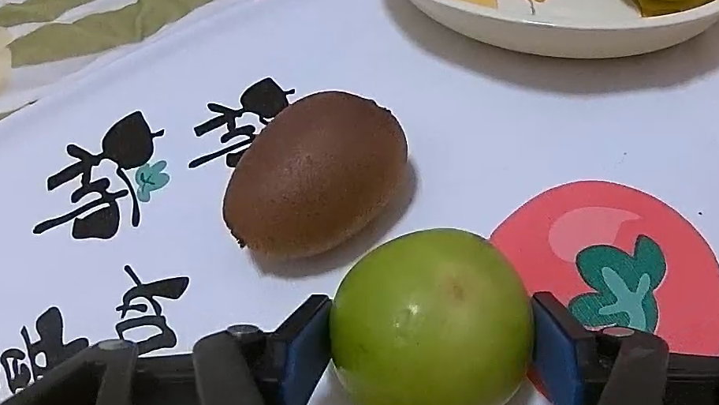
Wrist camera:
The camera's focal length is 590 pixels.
Q1. Tell me the width of the brown kiwi @ [319, 173] in the real world. (in millimeters) Just the number.
A1. 45

Q2. Longest visible extent of the brown kiwi @ [319, 173] in millimeters? Just the number.
A2. 64

Q3. If I'm looking through this camera, how far away is the green fruit @ [433, 316] in millimeters? Just the number.
A3. 122

Q4. What is the distance between the camera and the brown kiwi @ [319, 173] in millimeters? Just the number.
A4. 176

